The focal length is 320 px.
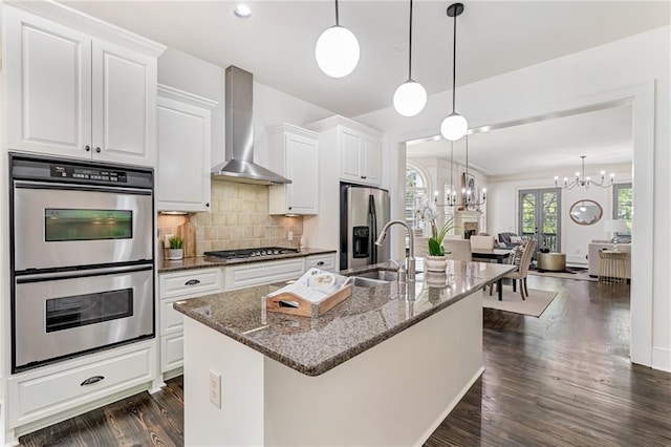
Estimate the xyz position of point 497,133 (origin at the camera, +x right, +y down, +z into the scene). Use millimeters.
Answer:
(3072, -1700, 6094)

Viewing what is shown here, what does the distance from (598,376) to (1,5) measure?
4.85 m

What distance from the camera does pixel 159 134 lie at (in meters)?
2.64

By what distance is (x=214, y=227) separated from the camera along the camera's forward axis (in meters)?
3.37

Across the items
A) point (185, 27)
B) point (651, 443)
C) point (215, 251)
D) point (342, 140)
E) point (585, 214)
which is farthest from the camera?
point (585, 214)

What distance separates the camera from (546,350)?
123 inches

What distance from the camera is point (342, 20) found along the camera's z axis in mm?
2588

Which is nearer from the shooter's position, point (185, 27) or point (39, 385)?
point (39, 385)

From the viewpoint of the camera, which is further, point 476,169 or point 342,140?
point 476,169

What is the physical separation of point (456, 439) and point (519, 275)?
12.5 ft

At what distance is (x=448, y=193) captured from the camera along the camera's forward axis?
27.5ft

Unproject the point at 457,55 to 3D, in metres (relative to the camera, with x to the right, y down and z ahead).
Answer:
(1.18, -1.63, 3.11)

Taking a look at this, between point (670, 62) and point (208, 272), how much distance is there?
167 inches

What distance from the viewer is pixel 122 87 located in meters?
2.25

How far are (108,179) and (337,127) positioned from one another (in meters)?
2.50

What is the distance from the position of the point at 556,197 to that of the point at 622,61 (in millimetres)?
8280

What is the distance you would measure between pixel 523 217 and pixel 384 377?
35.8 feet

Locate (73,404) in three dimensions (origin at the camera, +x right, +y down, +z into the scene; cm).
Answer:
(-166, 115, 204)

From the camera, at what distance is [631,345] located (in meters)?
2.86

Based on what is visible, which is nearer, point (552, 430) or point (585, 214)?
point (552, 430)

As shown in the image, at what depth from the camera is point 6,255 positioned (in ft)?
5.90

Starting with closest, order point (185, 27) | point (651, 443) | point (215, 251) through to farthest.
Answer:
point (651, 443), point (185, 27), point (215, 251)

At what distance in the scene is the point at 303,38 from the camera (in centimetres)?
281
